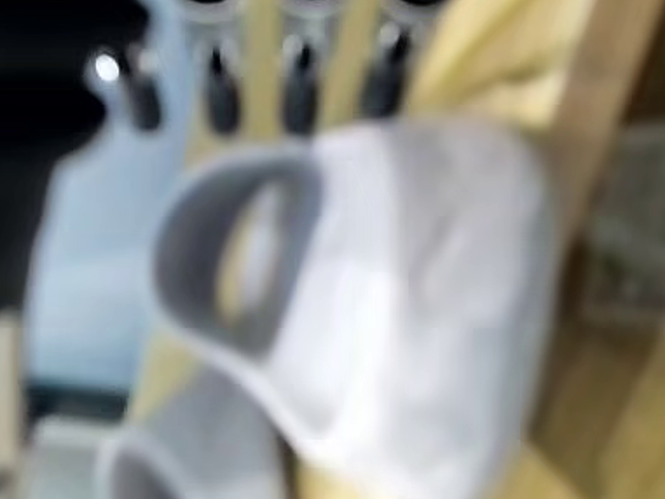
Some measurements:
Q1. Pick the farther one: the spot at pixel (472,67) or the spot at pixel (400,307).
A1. spot at pixel (472,67)

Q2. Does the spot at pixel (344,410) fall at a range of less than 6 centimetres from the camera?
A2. no

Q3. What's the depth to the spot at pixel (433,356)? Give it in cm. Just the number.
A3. 12.0

